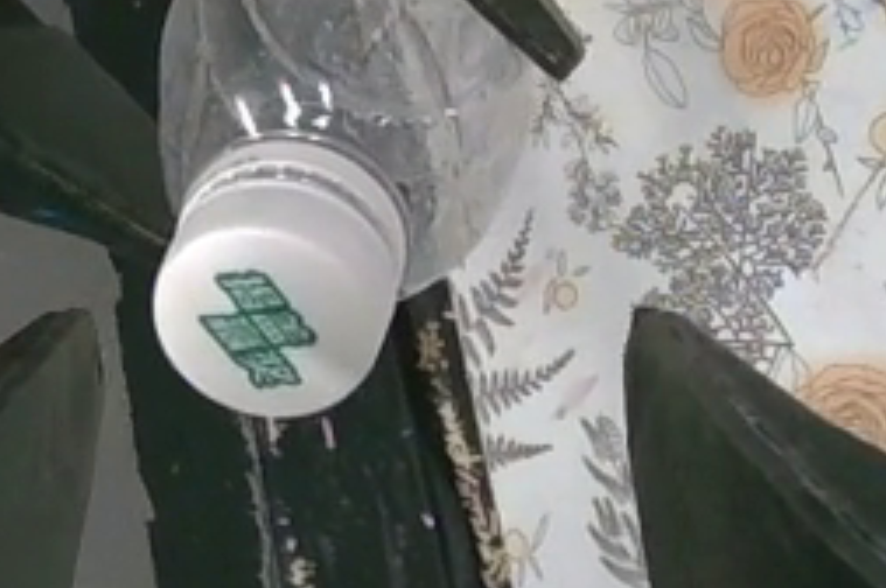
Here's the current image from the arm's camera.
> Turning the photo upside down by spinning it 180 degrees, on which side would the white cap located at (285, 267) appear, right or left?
Right
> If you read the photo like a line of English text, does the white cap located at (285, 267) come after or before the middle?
Before
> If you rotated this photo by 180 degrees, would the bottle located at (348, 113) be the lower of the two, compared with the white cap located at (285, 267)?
Yes
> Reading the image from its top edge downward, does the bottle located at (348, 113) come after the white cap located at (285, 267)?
No
